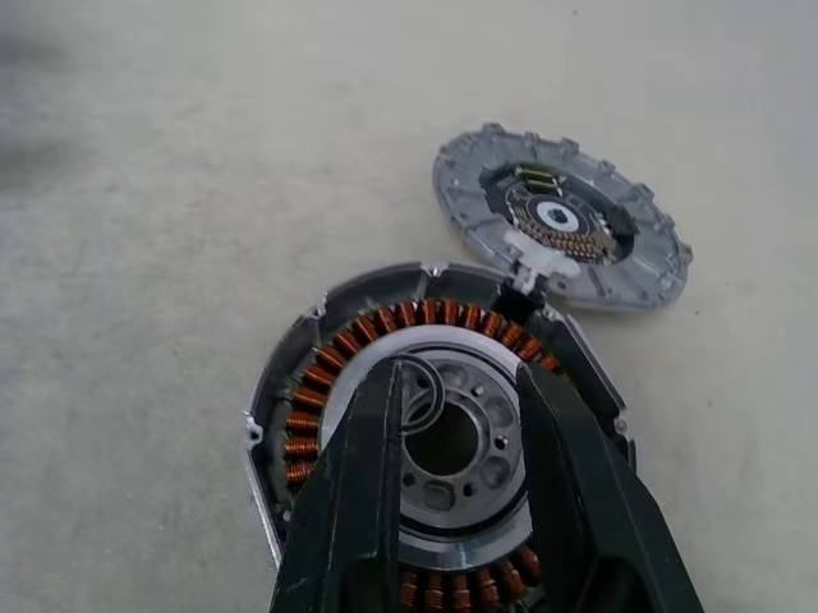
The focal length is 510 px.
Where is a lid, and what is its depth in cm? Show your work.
Position in the image: (580, 235)
Opposite edges: (434, 185), (691, 254)
Apparent size = √((691 - 434)² + (254 - 185)²) = 266 px
Actual size ≈ 8.1 cm
Distance = focal length × actual size / apparent size = 510 × 8.1 / 266 = 15.5 cm
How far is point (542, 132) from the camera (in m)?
0.194
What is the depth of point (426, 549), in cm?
9.3
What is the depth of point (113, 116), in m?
0.170
